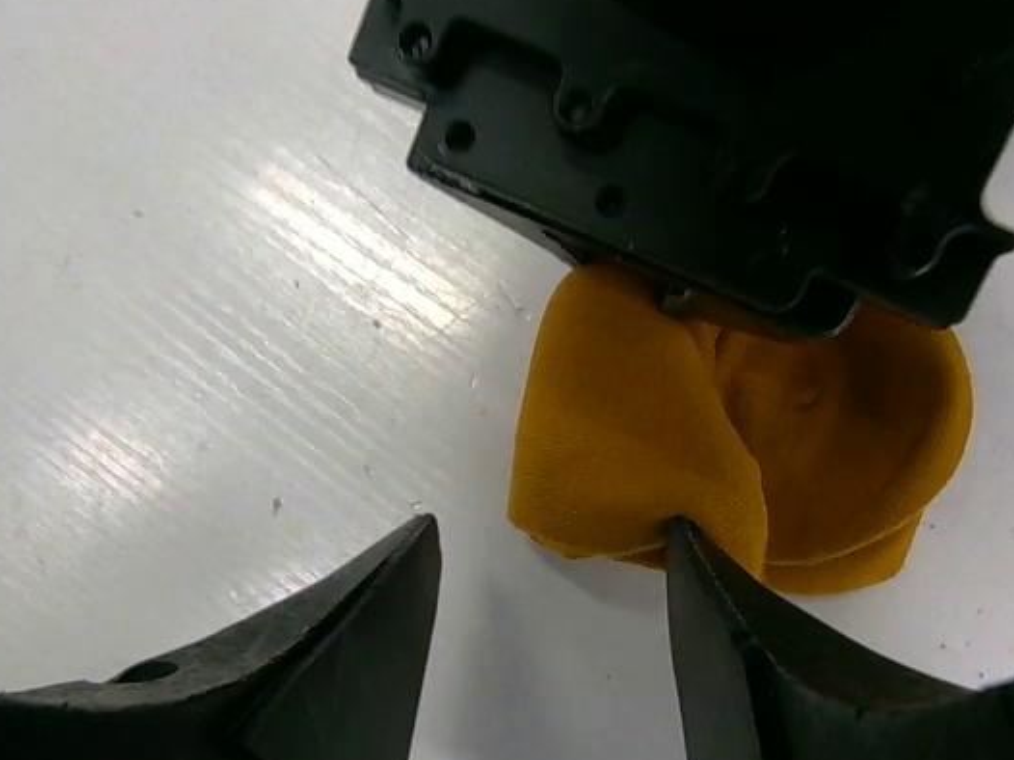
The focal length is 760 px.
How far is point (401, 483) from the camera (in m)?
0.187
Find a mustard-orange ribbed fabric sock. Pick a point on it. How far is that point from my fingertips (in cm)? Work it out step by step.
Where the fingertips would meet: at (549, 540), depth ~ 14.9 cm
Mustard-orange ribbed fabric sock: at (806, 454), depth ~ 17.4 cm
Forward = object depth - fingertip depth = 17.4 - 14.9 = 2.5 cm
Right of the fingertips ~ 5.8 cm
Down from the fingertips ~ -1.6 cm
Distance = sqrt(forward**2 + right**2 + down**2) = sqrt(2.5**2 + 5.8**2 + (-1.6)**2) = 6.5 cm
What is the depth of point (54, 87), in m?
0.186
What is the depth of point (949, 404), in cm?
15.9
